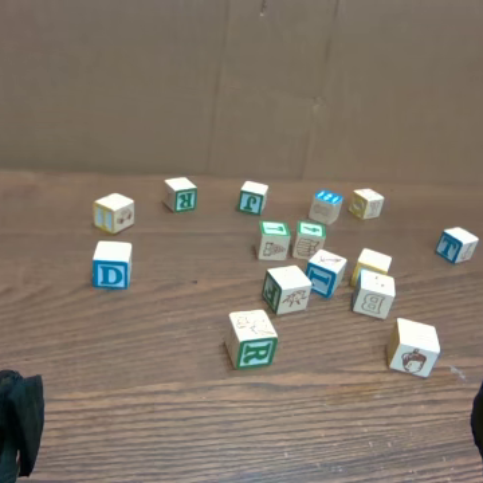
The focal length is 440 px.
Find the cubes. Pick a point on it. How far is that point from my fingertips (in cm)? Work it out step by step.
Where the fingertips would meet: pixel (237, 397), depth ≈ 9.5 cm
Cubes: pixel (287, 287), depth ≈ 37.2 cm
Ahead = object depth − fingertip depth = 37.2 − 9.5 = 27.7 cm
Right of the fingertips ≈ 4.0 cm
Down from the fingertips ≈ 0.5 cm
Total distance = √(ahead² + right² + down²) = √(27.7² + 4.0² + 0.5²) = 28.0 cm
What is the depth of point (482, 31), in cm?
62.7
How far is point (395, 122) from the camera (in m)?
0.67
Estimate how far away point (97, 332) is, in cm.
33.7
